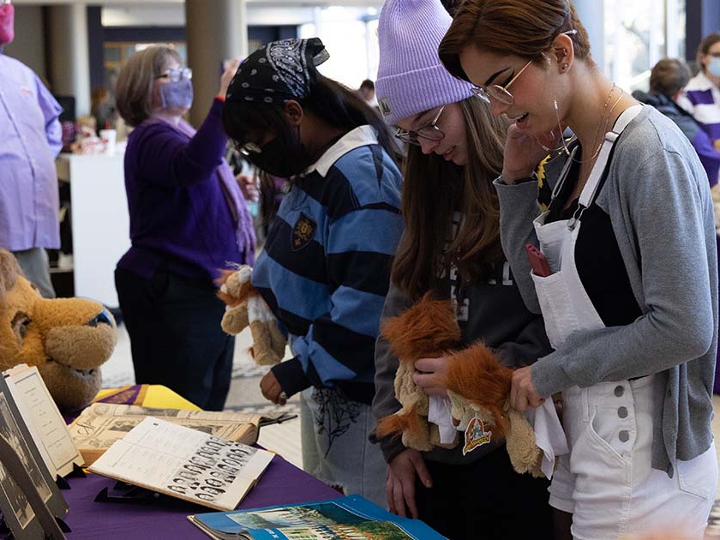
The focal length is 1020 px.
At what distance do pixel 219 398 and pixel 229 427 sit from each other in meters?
1.30

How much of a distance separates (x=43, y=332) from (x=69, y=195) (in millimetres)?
5379

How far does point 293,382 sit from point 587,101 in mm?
893

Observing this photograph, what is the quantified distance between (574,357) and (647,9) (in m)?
11.0

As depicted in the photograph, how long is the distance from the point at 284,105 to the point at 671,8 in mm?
9667

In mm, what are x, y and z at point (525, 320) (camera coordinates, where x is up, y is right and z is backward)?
(-80, 264, -1622)

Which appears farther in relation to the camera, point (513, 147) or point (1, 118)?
point (1, 118)

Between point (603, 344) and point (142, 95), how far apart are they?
7.43ft

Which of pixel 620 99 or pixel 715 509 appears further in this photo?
pixel 715 509

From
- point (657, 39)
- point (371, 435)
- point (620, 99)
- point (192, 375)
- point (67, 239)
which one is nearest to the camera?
point (620, 99)

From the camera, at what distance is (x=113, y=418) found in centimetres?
202

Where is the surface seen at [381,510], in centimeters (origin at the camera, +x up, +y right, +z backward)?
(-37, 3, -156)

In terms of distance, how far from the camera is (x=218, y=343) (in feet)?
10.3

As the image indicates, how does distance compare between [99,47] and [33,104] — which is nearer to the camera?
[33,104]

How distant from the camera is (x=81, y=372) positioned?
2.15m

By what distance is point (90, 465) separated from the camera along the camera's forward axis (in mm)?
1782

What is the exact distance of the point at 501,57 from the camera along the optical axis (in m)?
1.37

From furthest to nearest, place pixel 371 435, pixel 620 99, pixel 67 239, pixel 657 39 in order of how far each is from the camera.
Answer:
pixel 657 39, pixel 67 239, pixel 371 435, pixel 620 99

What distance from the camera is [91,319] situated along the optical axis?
2112mm

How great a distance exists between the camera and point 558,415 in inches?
59.0

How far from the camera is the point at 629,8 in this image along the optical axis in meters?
11.9

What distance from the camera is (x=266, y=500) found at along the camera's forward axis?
1.64 metres

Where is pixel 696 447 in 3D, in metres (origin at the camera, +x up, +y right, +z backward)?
(-0.24, 0.46, -1.38)
